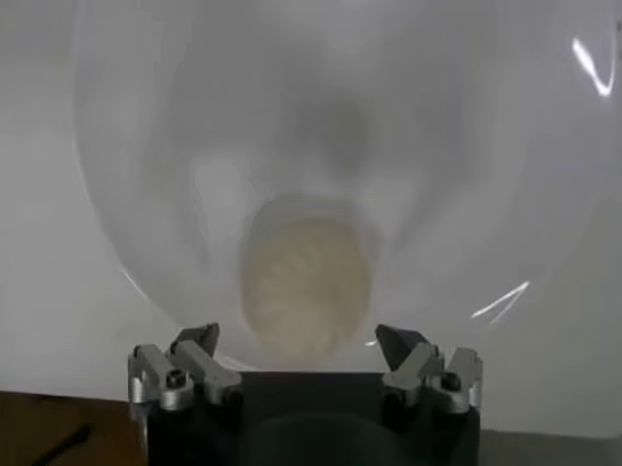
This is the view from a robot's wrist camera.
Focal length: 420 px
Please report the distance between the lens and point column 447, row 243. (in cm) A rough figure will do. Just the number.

29

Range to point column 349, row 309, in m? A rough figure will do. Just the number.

0.28

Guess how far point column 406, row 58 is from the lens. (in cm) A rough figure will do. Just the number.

26

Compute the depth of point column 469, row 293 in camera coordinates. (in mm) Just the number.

307

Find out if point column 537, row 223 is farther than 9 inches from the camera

Yes.

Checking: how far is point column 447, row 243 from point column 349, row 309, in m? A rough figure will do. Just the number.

0.08

